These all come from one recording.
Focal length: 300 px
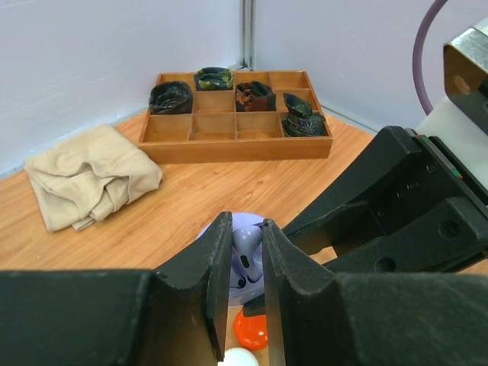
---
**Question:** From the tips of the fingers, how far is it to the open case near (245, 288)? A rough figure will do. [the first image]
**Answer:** About 33 millimeters

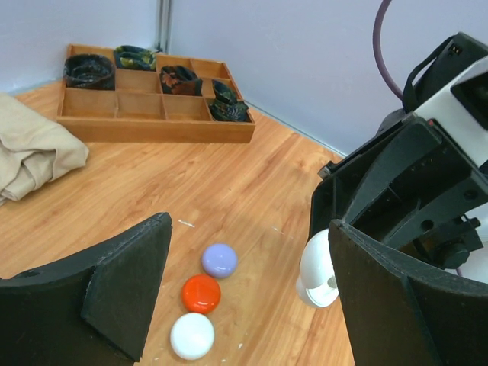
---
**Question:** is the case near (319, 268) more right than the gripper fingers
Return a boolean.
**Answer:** True

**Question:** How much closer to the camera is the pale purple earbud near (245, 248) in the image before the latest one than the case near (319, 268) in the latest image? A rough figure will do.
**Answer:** 24 millimeters

